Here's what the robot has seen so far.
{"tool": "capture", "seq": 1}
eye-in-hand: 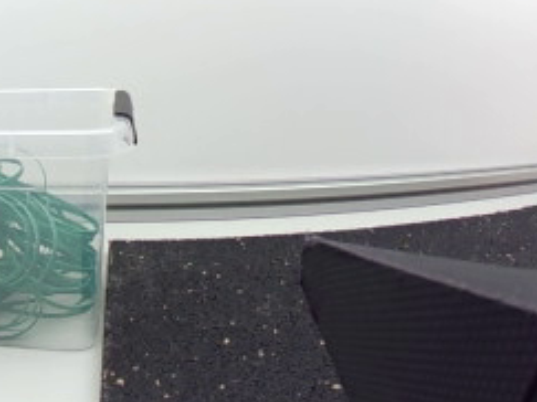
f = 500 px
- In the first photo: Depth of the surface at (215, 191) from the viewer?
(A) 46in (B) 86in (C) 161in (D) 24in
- D
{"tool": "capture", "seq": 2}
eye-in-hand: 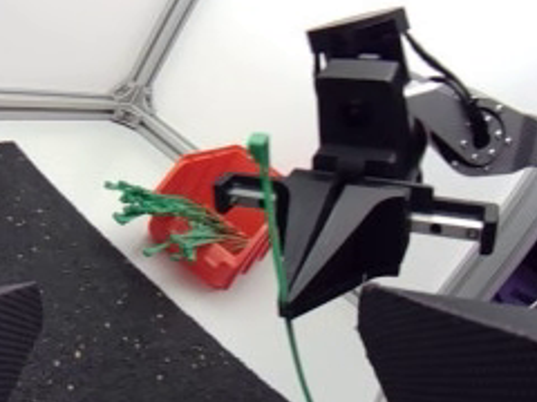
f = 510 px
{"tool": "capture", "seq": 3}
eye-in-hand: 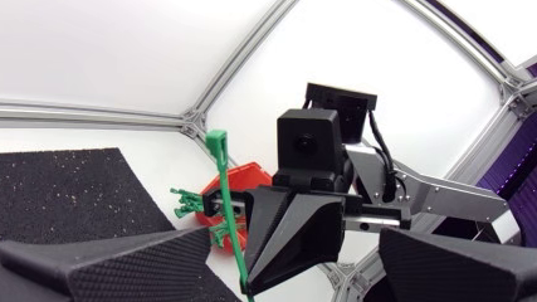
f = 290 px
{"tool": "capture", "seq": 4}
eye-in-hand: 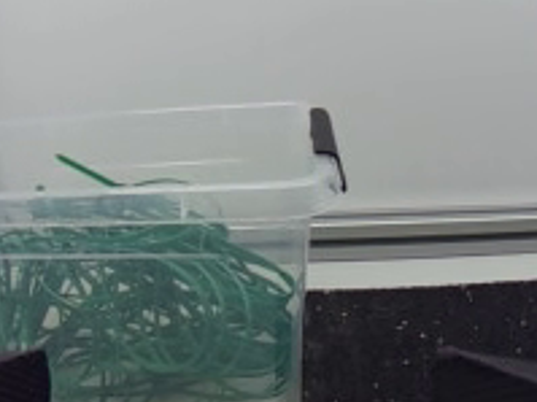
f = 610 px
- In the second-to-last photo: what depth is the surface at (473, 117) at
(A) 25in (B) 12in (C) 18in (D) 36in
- A
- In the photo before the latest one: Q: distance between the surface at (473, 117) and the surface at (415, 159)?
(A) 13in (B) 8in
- B
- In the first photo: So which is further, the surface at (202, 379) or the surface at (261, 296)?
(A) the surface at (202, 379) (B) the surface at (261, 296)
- B
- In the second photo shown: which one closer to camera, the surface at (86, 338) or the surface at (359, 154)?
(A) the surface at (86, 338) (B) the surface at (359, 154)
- B
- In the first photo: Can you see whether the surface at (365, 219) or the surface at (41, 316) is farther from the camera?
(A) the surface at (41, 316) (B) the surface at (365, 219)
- B
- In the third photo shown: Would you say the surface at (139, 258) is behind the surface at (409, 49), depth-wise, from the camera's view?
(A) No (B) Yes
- A
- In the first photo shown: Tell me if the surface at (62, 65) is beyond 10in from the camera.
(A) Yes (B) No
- A
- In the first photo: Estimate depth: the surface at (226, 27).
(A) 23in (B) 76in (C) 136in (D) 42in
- A
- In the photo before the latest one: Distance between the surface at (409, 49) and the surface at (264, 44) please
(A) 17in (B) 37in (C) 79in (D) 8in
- A
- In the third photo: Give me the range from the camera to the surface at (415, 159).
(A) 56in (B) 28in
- B
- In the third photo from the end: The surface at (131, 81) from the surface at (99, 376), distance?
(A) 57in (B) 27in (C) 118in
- B
